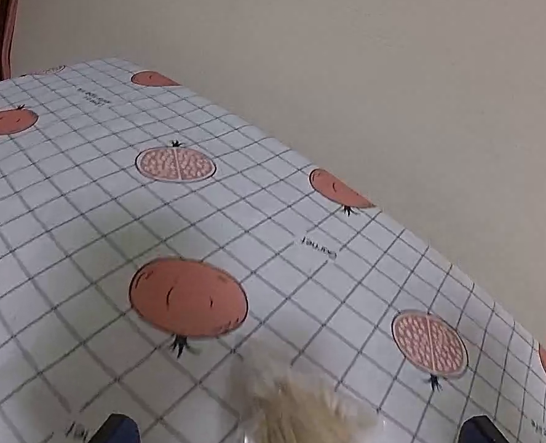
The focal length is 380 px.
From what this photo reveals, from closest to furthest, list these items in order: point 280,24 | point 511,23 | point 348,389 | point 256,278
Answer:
point 348,389 < point 256,278 < point 511,23 < point 280,24

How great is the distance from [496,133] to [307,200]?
0.664ft

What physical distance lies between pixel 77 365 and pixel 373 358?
0.582ft

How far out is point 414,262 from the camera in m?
0.325

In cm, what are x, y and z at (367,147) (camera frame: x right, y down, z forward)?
(9.8, -8.2, 38.9)

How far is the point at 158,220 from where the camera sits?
0.262 metres

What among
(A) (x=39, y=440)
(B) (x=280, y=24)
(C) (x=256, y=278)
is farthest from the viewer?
(B) (x=280, y=24)

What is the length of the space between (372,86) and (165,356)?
0.335m

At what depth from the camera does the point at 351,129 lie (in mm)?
396

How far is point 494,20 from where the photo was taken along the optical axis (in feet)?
0.973

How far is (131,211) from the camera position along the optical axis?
0.262 m

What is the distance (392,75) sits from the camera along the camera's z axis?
369 millimetres

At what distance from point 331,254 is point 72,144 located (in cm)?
25.1

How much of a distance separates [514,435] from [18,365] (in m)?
0.330

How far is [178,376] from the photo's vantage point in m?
0.177

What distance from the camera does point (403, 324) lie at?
259 millimetres

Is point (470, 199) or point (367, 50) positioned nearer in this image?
point (470, 199)

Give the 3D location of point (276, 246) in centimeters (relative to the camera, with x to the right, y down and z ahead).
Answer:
(0.3, 1.8, 28.0)

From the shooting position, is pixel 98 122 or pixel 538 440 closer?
pixel 538 440

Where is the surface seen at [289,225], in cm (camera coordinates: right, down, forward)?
(1.3, 0.3, 30.4)

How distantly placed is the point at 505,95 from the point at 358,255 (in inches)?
8.84

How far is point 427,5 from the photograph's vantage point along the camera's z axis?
33.2 centimetres

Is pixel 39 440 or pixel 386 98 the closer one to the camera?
pixel 39 440
